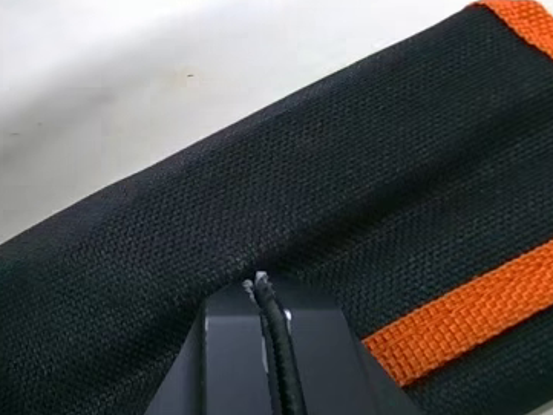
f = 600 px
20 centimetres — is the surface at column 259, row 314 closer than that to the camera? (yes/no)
yes
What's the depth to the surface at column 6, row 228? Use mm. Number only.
121
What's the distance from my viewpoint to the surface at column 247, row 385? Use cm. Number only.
6.6
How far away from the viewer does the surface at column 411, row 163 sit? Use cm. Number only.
11.2
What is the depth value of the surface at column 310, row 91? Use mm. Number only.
128
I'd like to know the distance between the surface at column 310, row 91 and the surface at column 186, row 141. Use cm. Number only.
2.8
